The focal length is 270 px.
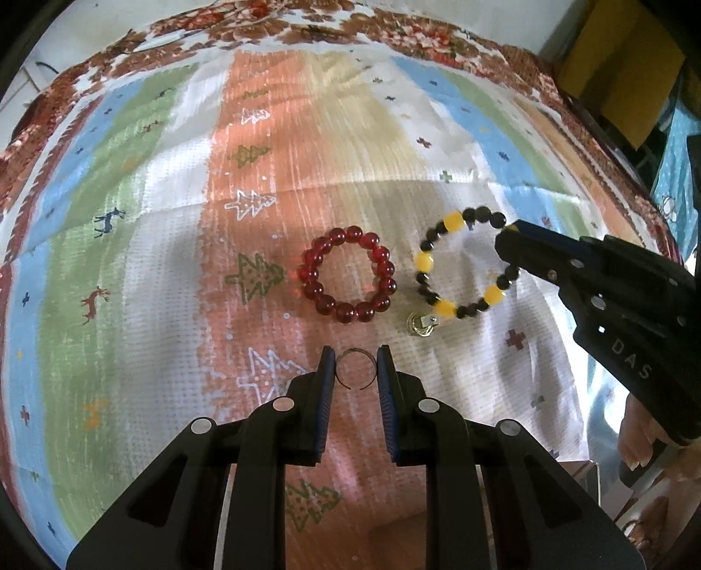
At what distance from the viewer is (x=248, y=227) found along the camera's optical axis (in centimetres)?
19.1

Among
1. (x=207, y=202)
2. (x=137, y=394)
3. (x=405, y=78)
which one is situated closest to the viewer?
(x=137, y=394)

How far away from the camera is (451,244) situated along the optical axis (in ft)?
0.723

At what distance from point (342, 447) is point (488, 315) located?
0.488ft

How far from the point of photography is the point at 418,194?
23.6 cm

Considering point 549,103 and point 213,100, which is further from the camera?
point 549,103

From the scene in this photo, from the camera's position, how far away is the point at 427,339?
0.182 m

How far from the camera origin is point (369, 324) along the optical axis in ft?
0.588

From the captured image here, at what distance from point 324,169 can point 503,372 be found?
9.15 inches

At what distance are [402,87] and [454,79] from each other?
0.226m

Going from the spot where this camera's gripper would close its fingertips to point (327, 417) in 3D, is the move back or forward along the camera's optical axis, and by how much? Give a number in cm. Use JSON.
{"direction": "back", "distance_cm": 4.4}

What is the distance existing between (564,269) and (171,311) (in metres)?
0.226

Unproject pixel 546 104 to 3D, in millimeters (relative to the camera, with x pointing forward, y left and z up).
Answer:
(590, -668, 649)

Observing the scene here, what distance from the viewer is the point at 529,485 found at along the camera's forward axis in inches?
1.64

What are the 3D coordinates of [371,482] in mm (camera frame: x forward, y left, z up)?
(136, -10, -119)

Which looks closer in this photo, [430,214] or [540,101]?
[430,214]

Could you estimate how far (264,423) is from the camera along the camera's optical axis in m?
0.068

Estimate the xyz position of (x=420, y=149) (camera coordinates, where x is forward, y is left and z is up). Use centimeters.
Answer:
(26.5, -7.2, 15.5)

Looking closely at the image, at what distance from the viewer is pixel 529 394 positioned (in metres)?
0.176

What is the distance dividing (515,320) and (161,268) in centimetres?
28.8

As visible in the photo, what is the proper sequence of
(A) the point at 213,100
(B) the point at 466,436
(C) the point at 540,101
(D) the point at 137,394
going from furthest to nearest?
(C) the point at 540,101, (A) the point at 213,100, (D) the point at 137,394, (B) the point at 466,436

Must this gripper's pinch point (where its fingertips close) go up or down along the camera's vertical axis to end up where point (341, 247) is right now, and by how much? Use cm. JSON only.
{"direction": "up", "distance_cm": 6.6}

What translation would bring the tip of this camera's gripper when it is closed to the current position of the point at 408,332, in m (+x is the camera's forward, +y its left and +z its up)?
(0.051, -0.037, 0.005)

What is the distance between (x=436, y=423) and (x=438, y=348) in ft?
0.385

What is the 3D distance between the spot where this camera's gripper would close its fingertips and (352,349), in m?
0.039

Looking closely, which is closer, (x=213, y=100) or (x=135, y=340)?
(x=135, y=340)

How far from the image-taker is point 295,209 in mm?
206
